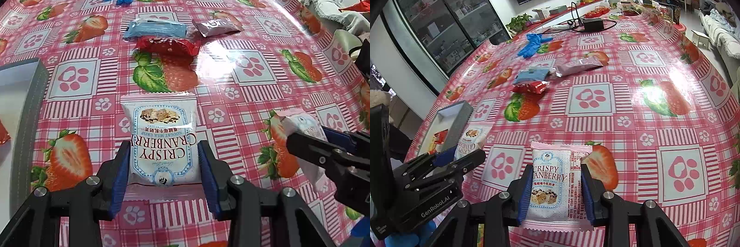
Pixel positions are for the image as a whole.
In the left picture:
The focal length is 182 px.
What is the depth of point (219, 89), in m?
0.215
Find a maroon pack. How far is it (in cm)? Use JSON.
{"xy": [217, 26], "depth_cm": 26.8}
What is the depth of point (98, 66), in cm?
23.3
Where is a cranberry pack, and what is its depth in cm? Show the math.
Pixel: (161, 143)
Opposite edges: (131, 148), (197, 144)
Size in the image = √((197 − 131)² + (148 − 144)²) = 66 px
Physical size ≈ 4.1 cm
Distance = focal length × physical size / size in the image = 182 × 4.1 / 66 = 11.3 cm
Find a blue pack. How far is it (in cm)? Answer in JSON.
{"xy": [155, 29], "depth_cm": 25.8}
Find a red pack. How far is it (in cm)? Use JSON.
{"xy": [167, 45], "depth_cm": 23.5}
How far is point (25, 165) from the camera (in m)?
0.139
